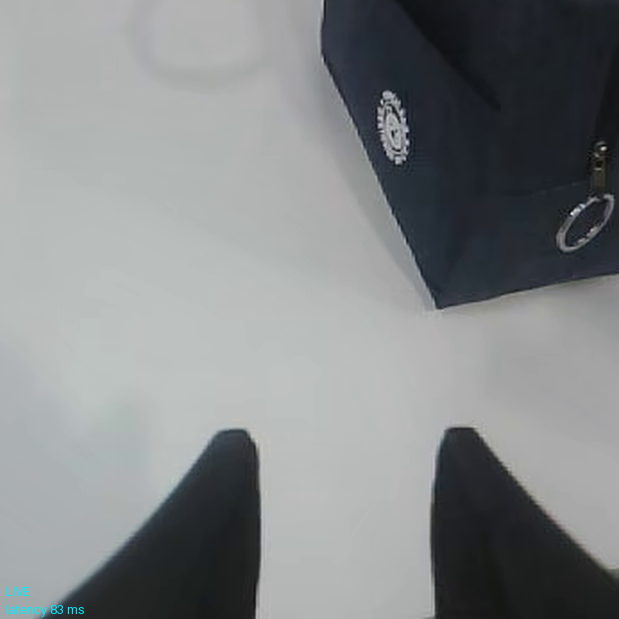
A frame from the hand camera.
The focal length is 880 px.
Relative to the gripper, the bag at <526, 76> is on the right.
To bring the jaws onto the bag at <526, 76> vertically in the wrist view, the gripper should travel 0.025 m up.
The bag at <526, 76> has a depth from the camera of 0.311 m.
